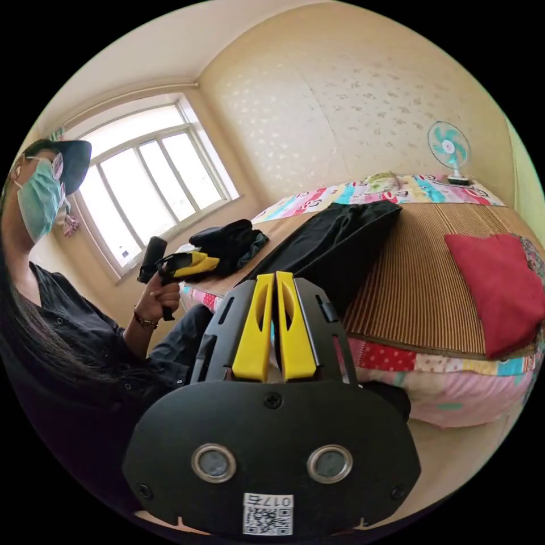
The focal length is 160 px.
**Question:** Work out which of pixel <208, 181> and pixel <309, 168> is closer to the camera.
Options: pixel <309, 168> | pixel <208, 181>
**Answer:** pixel <309, 168>

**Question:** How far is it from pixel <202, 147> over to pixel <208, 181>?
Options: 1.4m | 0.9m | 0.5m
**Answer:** 0.5m

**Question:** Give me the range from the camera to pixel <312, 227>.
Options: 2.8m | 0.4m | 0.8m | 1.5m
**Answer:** 0.8m

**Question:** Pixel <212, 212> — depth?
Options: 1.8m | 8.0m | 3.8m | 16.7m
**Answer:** 1.8m

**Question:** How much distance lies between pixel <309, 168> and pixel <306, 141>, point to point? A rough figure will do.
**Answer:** 0.3m.

